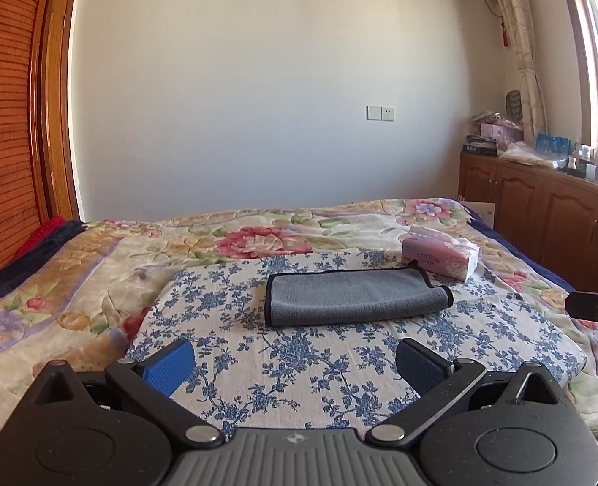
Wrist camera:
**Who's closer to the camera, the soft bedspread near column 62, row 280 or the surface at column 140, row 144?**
the soft bedspread near column 62, row 280

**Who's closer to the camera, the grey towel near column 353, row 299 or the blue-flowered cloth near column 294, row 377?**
the blue-flowered cloth

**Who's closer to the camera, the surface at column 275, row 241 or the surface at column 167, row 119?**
the surface at column 275, row 241

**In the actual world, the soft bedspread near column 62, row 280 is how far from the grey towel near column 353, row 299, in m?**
0.62 metres

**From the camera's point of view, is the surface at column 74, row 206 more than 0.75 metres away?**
yes

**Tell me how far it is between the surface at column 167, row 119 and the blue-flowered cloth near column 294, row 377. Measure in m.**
1.69 metres

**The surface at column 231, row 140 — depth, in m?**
1.68 metres

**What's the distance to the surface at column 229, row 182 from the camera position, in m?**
1.76 metres

